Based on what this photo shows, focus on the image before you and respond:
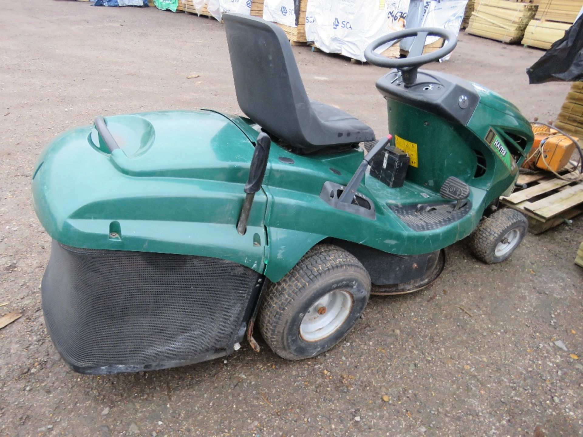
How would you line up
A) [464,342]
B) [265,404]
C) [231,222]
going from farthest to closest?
[464,342] > [265,404] > [231,222]

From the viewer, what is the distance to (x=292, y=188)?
1775 mm

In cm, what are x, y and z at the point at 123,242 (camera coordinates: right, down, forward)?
(-57, 8, 141)

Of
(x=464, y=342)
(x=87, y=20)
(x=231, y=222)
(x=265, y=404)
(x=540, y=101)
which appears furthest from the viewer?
(x=87, y=20)

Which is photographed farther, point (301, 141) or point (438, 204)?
point (438, 204)

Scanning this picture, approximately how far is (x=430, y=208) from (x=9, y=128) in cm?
419

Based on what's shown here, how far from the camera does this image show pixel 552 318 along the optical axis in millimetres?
2566

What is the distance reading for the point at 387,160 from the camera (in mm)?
2660

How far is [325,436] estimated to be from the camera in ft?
5.91

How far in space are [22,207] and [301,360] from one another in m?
2.35

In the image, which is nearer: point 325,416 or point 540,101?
point 325,416

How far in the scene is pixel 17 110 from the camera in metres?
4.73

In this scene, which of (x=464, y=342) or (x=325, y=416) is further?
(x=464, y=342)

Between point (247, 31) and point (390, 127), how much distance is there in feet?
4.71

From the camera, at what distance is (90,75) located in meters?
6.16

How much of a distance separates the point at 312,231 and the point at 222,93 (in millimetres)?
4600

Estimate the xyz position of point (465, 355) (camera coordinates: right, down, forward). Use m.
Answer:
(0.94, 0.74, 2.26)

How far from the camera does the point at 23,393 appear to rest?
1.83 m

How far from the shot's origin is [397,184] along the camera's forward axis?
8.87 ft

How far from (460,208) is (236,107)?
3570 millimetres

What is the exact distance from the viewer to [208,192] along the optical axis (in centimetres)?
154

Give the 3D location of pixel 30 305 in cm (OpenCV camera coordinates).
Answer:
(-142, 48, 228)

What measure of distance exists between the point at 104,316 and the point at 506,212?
8.50 ft
